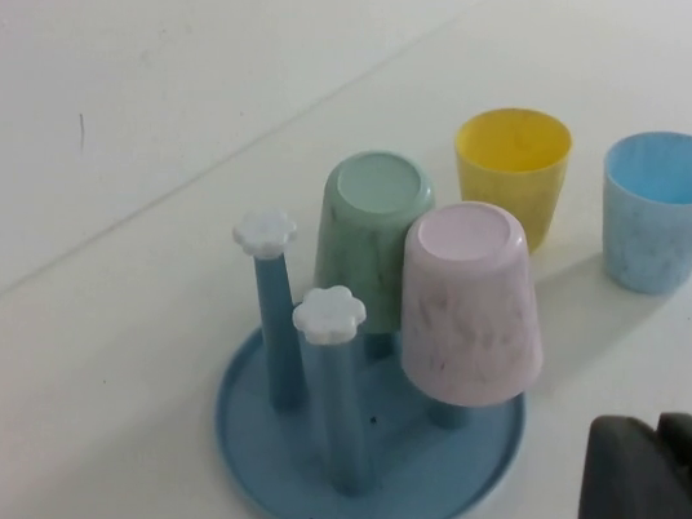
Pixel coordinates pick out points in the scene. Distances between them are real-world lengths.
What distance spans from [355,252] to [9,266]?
0.31 metres

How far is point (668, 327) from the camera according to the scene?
49.8cm

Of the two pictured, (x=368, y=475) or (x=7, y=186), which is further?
(x=7, y=186)

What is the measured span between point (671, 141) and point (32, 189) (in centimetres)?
44.0

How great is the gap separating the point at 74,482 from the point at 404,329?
220mm

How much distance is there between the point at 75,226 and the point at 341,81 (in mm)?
285

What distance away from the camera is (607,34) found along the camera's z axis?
759 mm

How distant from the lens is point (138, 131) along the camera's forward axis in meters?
0.61

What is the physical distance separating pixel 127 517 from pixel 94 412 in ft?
0.27

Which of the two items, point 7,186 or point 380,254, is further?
point 7,186

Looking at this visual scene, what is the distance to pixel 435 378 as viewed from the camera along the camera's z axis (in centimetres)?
39.2

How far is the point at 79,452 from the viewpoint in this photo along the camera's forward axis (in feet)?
1.55

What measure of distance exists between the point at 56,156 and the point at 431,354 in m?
0.34

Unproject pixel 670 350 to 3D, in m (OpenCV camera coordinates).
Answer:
(0.200, 0.056, 0.486)

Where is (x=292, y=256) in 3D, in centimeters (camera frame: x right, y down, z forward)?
(-4.0, -0.2, 58.6)

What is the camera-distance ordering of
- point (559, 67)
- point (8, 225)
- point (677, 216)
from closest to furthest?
point (677, 216) < point (8, 225) < point (559, 67)

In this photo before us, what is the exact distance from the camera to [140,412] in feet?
1.60

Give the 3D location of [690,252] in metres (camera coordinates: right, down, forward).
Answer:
(0.213, -0.004, 0.488)

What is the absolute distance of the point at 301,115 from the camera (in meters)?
0.72

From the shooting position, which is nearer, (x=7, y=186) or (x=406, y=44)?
(x=7, y=186)

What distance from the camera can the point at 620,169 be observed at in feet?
1.67

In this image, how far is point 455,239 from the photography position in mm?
365

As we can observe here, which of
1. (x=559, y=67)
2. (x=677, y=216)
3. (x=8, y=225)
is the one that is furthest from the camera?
(x=559, y=67)
